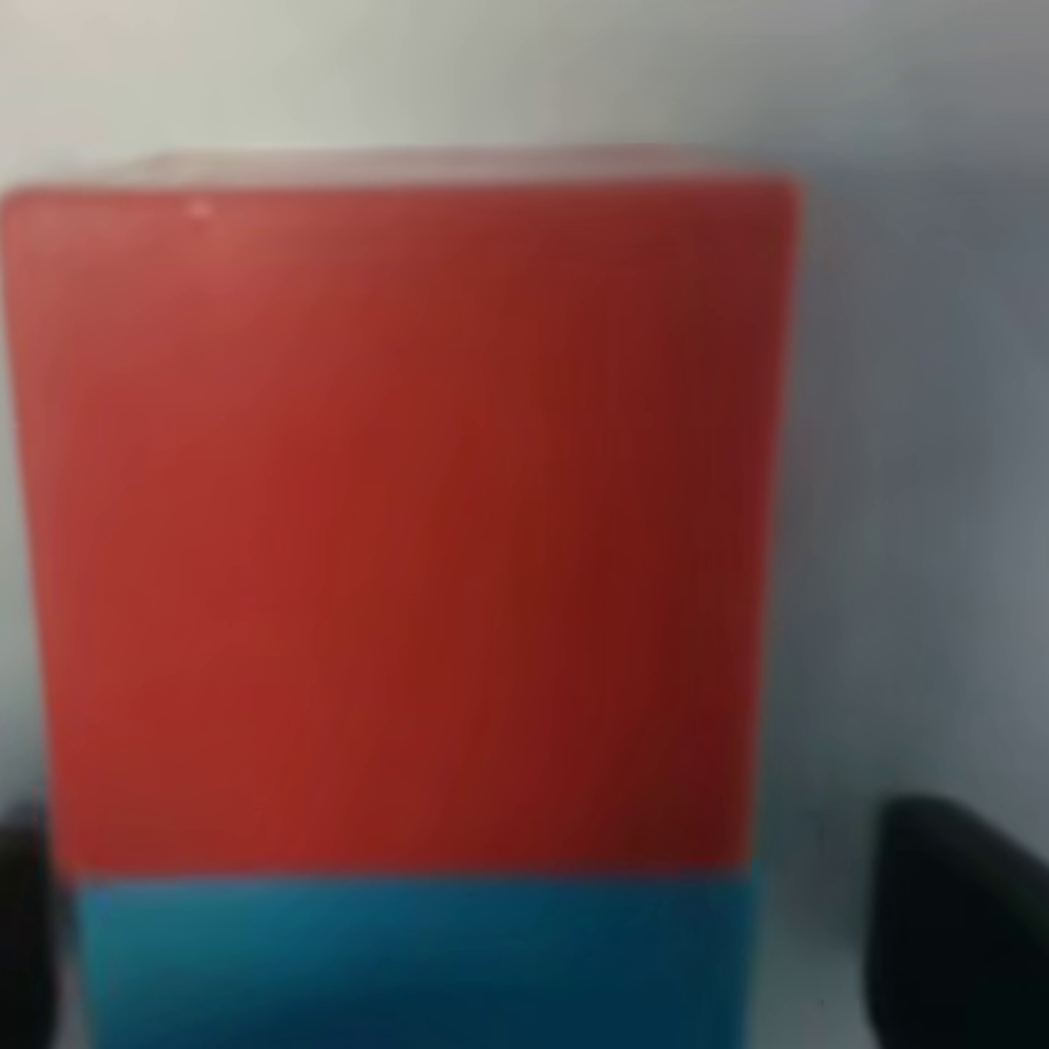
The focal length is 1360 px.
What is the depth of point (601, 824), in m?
0.09
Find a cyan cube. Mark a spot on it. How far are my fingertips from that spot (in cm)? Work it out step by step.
Where the fingertips would meet: at (427, 875), depth ≈ 12.0 cm
Cyan cube: at (407, 971), depth ≈ 9.2 cm
Ahead = object depth − fingertip depth = 9.2 − 12.0 = -2.8 cm
Right of the fingertips ≈ -0.2 cm
Down from the fingertips ≈ 0.0 cm
Straight-line distance = √(ahead² + right² + down²) = √((-2.8)² + (-0.2)² + 0.0²) = 2.8 cm
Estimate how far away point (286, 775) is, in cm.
8.7
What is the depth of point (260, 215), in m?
0.08
